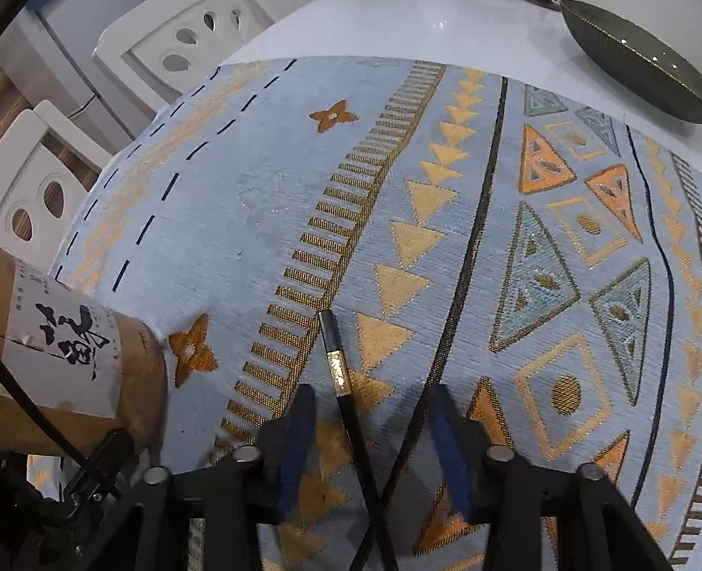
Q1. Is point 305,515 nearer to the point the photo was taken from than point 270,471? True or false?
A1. False.

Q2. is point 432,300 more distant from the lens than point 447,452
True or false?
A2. True.

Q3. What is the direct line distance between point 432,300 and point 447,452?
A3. Approximately 7.8 cm.

